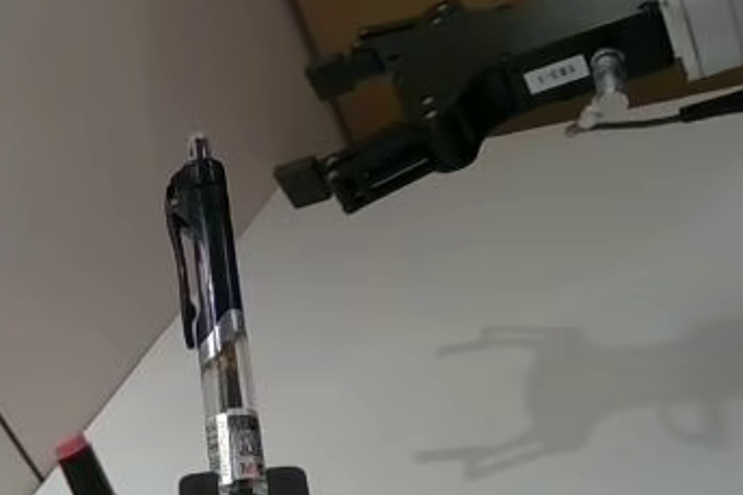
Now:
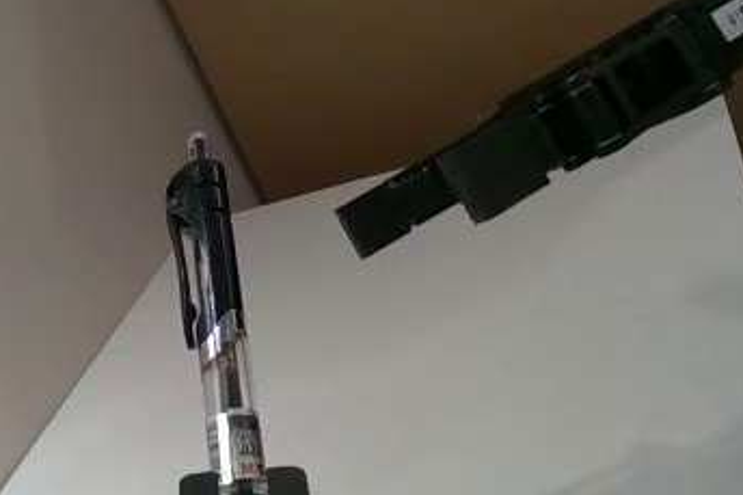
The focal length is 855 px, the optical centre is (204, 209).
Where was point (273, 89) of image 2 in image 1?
hidden
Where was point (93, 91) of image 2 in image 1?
[198, 36]
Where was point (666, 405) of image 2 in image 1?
out of view
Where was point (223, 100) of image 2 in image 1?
[327, 52]
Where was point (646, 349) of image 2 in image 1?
out of view
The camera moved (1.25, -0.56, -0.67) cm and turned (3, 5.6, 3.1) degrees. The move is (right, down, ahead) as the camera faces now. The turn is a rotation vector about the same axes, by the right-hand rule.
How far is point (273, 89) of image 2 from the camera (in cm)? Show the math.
In image 1: hidden, so can't triangulate
Estimated depth ≈ 90.7 cm
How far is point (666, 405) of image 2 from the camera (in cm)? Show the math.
In image 1: out of view, so can't triangulate
Estimated depth ≈ 43.8 cm
